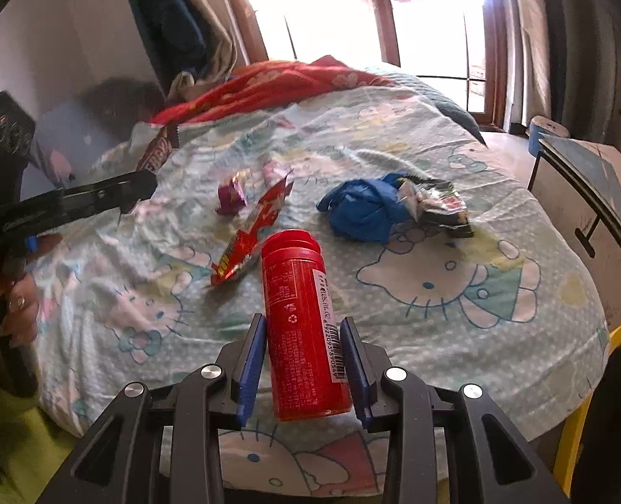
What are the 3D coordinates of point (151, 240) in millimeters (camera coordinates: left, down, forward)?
(174, -13, 250)

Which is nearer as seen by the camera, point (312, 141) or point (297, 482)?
point (297, 482)

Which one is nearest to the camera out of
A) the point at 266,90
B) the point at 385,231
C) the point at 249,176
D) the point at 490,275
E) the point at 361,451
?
the point at 361,451

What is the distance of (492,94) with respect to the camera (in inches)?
51.18

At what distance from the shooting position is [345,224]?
0.618 ft

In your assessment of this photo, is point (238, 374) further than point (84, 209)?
No

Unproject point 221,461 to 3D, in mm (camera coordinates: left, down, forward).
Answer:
(48, 115, 103)

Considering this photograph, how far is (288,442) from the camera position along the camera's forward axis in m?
0.108

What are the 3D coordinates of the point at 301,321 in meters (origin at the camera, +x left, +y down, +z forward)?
(0.004, 0.030, 0.109)

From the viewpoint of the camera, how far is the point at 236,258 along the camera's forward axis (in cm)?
18.5

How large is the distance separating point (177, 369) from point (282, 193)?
0.153 m

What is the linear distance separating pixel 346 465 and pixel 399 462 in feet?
0.257

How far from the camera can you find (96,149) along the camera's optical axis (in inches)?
33.75

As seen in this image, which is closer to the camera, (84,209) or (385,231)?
(84,209)

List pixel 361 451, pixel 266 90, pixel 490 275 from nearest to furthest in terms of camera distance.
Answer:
pixel 361 451 → pixel 490 275 → pixel 266 90

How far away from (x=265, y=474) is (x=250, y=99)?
0.562 meters

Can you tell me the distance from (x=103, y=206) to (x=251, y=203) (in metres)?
0.147

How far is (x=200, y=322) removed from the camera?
0.168m

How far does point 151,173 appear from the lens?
142 mm

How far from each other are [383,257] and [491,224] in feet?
0.324

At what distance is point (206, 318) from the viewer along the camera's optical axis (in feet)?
0.556

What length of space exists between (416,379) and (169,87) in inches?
56.39

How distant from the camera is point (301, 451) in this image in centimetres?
10.4
